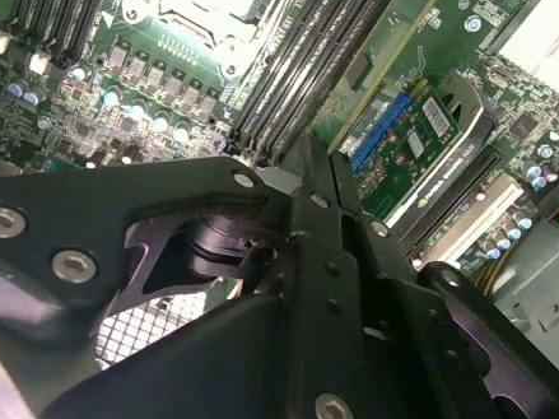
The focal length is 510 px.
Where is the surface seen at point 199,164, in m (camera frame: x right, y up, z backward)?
(-0.018, 0.010, -0.114)

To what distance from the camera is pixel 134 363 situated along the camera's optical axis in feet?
0.225

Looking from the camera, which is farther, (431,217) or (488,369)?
(431,217)

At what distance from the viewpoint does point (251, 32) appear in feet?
0.811

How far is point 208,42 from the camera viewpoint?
254 mm

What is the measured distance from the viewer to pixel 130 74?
26.8 centimetres

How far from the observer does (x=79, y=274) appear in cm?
7.3

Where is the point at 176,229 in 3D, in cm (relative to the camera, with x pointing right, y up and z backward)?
(-2.3, -0.4, -11.2)

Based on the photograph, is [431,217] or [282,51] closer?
[282,51]

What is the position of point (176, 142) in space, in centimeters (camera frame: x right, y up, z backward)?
(-5.9, 3.9, -29.0)

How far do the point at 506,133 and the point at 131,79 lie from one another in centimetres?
20.8

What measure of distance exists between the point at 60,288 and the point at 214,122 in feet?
0.726

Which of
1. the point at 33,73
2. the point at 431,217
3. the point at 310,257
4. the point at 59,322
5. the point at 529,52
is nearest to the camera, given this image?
the point at 59,322

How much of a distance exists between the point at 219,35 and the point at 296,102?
5.3 centimetres

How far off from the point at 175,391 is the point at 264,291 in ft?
0.133

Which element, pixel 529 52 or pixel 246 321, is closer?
pixel 246 321

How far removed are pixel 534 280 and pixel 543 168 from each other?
0.067m

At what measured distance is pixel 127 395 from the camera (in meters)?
0.064

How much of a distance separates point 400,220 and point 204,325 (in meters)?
0.165

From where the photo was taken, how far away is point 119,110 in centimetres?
28.0

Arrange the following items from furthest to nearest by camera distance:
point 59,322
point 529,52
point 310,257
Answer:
point 529,52 > point 310,257 > point 59,322

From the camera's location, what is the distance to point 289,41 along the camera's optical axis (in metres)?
0.254

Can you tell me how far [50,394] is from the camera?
0.066m
